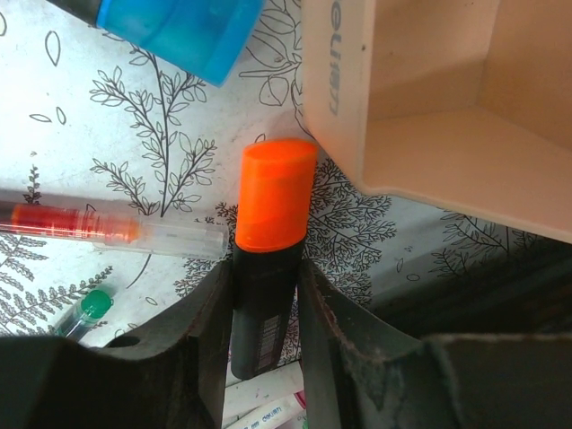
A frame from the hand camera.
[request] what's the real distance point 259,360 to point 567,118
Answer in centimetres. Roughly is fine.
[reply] 13
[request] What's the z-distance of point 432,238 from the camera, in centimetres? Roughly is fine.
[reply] 17
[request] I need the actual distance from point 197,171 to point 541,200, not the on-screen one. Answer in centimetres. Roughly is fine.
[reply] 9
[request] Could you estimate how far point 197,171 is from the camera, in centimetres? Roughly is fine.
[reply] 13
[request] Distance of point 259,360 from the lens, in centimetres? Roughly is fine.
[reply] 15
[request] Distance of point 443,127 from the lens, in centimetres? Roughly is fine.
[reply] 12
